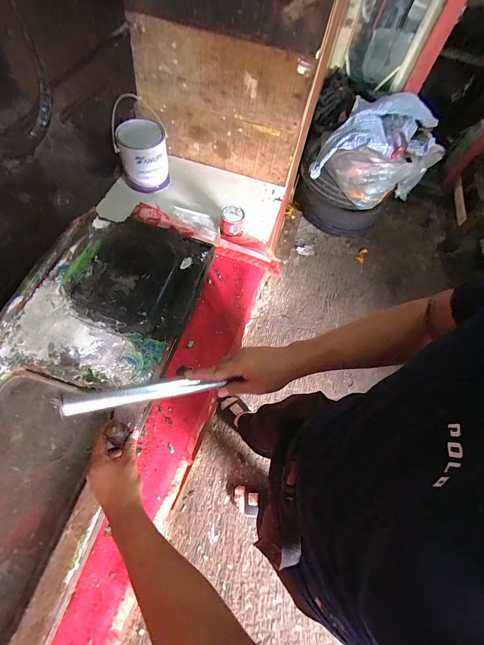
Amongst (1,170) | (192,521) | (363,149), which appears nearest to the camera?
(1,170)

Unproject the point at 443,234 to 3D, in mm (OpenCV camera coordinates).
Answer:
(1239, -536, 1919)

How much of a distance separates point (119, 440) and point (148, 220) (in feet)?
2.09

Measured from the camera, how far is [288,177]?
3.400 feet

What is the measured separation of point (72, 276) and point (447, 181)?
217.4cm

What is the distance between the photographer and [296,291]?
1669 millimetres

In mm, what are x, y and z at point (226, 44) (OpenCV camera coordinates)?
(-45, -703, 769)

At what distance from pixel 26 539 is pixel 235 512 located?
0.84 m

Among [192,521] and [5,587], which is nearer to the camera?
[5,587]

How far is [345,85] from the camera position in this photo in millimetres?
1602

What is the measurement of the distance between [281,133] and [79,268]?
0.72 m

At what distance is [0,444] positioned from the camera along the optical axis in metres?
0.52

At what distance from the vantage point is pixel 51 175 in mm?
700

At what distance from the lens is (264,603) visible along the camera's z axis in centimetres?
99.9

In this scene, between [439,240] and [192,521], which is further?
[439,240]

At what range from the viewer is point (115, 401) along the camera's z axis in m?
0.35

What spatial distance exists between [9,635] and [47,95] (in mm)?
993

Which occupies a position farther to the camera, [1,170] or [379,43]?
[379,43]

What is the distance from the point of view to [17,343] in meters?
0.59

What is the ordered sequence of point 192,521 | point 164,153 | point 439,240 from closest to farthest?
point 164,153 < point 192,521 < point 439,240

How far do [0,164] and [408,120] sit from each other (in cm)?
171.0

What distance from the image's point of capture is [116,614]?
1.544 ft

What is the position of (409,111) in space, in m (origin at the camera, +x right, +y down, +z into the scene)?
(0.802, -1.021, 1.520)
